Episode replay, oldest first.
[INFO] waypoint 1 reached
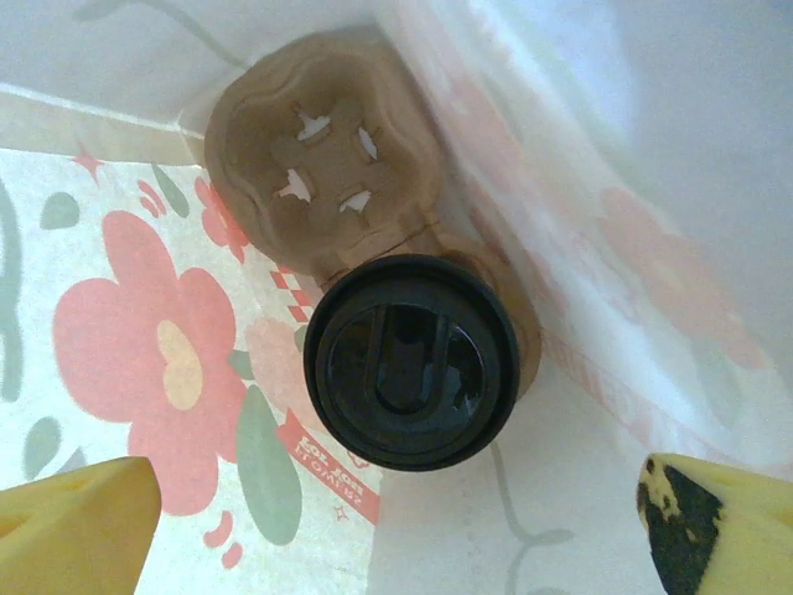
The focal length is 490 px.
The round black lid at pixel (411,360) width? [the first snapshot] 8.5 centimetres.
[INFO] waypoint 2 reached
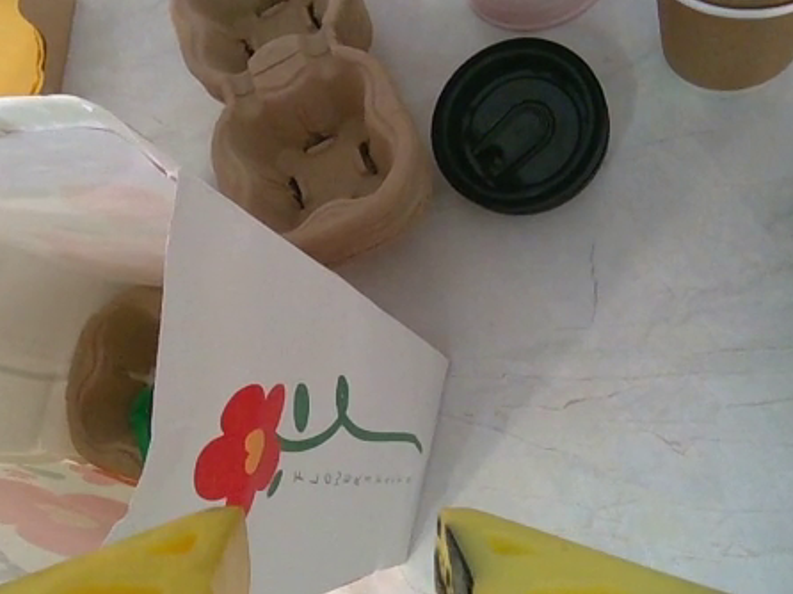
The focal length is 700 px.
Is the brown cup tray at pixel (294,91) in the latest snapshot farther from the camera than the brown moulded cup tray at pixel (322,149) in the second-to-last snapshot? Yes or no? Yes.
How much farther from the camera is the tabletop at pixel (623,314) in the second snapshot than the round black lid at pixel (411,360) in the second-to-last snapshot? 17.5 centimetres.
